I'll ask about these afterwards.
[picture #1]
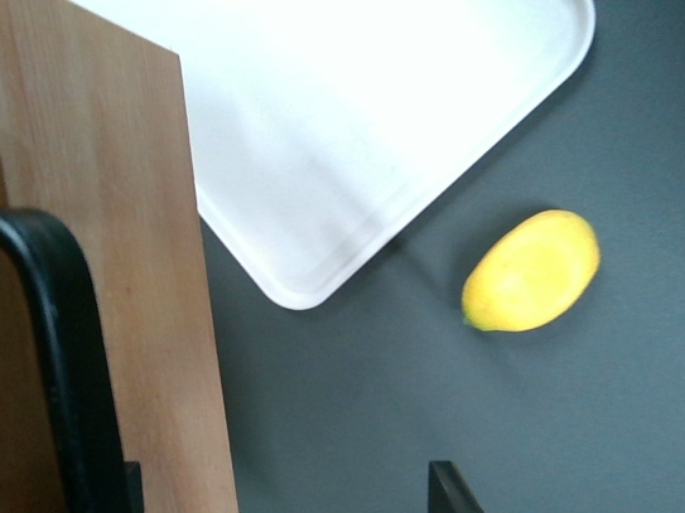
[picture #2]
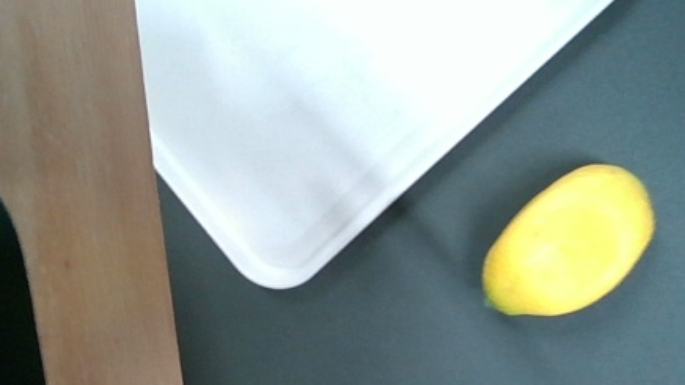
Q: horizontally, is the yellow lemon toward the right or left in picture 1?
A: Right.
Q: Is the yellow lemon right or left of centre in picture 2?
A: Right.
